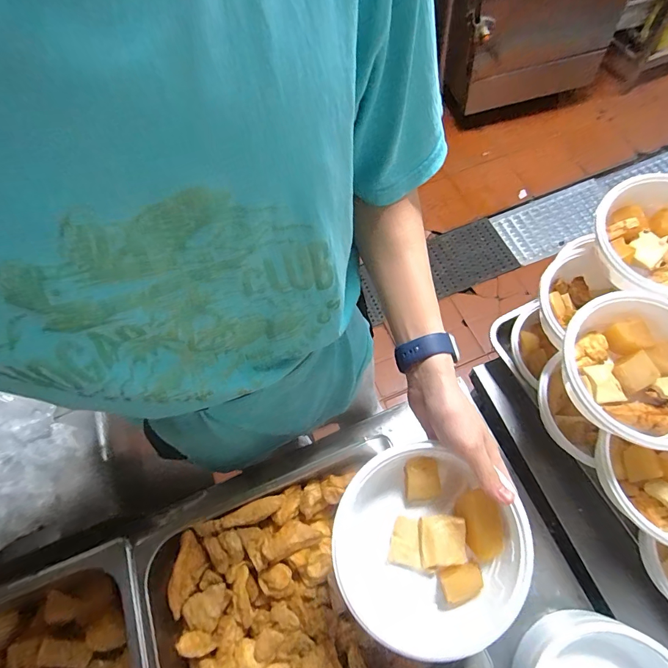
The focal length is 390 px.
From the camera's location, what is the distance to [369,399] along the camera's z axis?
71.1cm

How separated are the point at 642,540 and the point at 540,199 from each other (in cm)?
170.8

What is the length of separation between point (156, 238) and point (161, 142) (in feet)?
0.18

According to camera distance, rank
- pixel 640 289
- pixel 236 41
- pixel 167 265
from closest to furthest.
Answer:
pixel 236 41, pixel 167 265, pixel 640 289

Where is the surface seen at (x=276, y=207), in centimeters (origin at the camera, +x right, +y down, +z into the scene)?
(-3.4, -7.6, 24.7)

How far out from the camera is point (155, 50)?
0.17m

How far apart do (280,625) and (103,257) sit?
43.7cm

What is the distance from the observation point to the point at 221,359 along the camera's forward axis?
0.33m

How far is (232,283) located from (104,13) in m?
0.15

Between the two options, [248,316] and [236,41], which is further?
[248,316]

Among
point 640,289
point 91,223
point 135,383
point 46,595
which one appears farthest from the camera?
point 46,595

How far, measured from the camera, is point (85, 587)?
0.50m

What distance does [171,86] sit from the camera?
18.2cm

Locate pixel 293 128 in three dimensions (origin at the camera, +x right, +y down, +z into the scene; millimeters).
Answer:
(-20, -110, 220)

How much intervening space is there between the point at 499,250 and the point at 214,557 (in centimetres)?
165.2

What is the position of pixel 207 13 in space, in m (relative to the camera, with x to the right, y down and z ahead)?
(-0.051, -0.133, 0.175)

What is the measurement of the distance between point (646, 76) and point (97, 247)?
2.69 metres

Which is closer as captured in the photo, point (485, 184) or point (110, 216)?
point (110, 216)

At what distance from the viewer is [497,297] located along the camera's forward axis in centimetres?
162.9

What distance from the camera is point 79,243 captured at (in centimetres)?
20.9

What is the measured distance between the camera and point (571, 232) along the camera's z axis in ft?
5.56

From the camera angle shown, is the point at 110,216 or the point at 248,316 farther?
the point at 248,316

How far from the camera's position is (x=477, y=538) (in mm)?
343
